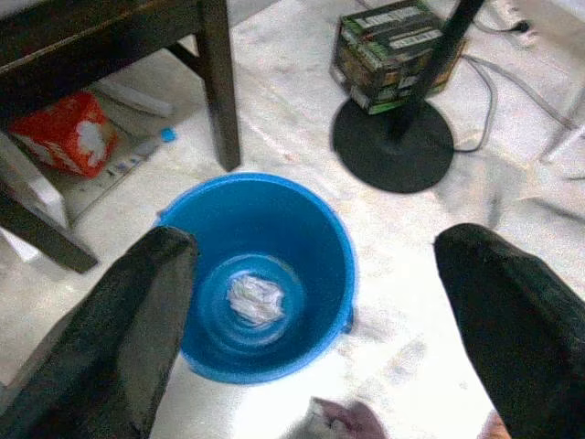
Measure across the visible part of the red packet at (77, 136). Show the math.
Real size ≈ 14.6 cm
Edges: (39, 157), (107, 120)
Size in the image = √((107 − 39)² + (157 − 120)²) = 77 px
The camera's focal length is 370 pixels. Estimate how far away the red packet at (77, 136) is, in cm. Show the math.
Depth = focal length × real size ÷ size in the image = 370 × 14.6 ÷ 77 = 70.2 cm
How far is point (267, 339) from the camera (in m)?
0.672
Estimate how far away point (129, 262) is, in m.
0.076
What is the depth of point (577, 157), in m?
0.888
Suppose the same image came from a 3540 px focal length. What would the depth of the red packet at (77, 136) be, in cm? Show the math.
Depth = focal length × real size ÷ size in the image = 3540 × 14.6 ÷ 77 = 671.2 cm
